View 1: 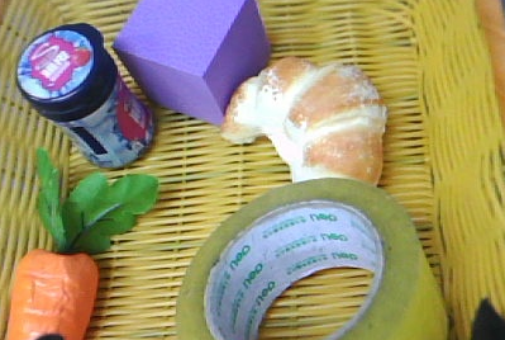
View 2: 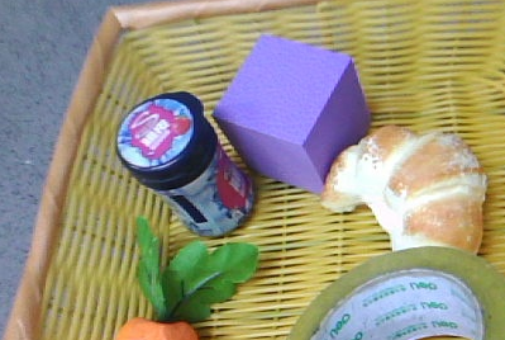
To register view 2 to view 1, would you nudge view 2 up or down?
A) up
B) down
A

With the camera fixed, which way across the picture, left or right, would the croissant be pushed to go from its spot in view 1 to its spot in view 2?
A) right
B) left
A

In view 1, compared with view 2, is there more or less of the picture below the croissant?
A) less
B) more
B

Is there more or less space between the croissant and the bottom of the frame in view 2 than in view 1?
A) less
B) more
A

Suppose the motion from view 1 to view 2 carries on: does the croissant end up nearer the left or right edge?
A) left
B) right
B

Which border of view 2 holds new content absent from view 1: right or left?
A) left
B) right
A

